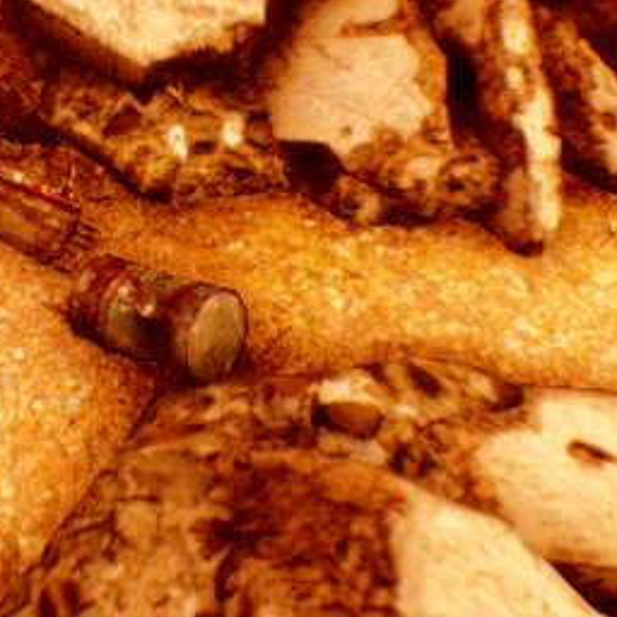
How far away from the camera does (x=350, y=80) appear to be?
17.4 ft

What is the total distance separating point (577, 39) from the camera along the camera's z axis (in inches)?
220

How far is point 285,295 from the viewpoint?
4873mm

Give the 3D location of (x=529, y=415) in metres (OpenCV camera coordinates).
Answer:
(1.06, 0.50, 4.31)

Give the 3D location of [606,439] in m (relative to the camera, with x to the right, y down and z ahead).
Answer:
(1.42, 0.61, 4.37)

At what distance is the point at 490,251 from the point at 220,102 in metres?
2.01

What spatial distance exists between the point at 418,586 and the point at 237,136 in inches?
125

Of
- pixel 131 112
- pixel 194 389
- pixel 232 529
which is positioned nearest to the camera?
pixel 232 529

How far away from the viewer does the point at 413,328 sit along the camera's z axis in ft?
15.8

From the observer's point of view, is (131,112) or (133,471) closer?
(133,471)

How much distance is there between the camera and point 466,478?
388cm

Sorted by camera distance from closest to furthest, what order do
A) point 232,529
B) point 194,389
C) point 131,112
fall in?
1. point 232,529
2. point 194,389
3. point 131,112

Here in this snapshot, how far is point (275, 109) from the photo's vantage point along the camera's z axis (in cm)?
534

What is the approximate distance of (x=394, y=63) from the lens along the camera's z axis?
17.3 ft

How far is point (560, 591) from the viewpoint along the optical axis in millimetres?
3149

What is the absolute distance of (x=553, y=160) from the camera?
5220mm

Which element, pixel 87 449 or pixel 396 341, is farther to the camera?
pixel 396 341

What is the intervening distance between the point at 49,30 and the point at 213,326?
2633 millimetres

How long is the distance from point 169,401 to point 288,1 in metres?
3.12

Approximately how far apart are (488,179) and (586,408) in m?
1.53

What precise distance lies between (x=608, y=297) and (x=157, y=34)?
3226 millimetres

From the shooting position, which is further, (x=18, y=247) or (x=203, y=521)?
(x=18, y=247)

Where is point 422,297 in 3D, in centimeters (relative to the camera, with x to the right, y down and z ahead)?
(65, -10, 493)
